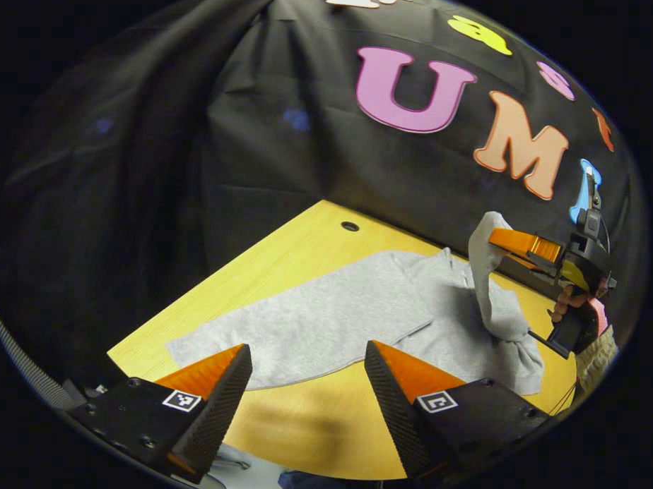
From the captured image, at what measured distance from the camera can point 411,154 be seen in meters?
0.556

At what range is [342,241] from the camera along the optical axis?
54.4 cm

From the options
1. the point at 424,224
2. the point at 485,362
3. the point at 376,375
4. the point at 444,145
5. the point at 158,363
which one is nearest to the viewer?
the point at 376,375

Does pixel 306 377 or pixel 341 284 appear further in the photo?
pixel 341 284

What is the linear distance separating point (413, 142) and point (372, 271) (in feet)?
1.361

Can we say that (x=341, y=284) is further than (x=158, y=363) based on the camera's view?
Yes

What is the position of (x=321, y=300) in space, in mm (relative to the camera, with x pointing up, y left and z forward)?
(-103, 7, 358)

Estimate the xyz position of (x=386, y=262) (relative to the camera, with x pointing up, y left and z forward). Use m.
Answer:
(-0.045, -0.138, 0.500)

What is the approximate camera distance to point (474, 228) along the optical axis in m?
0.593

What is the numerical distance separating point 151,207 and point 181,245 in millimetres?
195

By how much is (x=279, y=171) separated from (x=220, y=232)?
0.995 ft

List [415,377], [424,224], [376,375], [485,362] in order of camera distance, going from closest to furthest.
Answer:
1. [415,377]
2. [376,375]
3. [485,362]
4. [424,224]

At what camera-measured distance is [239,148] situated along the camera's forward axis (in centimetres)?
58.1

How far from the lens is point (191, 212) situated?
1.953ft

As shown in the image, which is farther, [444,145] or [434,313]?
[444,145]

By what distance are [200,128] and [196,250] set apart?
452 millimetres

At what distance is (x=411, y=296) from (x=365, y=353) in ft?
0.576

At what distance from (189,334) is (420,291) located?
1.427ft

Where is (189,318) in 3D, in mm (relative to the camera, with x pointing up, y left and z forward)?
(-114, 185, 252)

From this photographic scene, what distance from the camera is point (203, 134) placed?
511 mm

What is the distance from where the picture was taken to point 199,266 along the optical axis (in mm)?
705

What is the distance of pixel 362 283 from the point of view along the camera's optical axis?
0.424 meters

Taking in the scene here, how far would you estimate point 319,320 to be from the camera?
0.320m
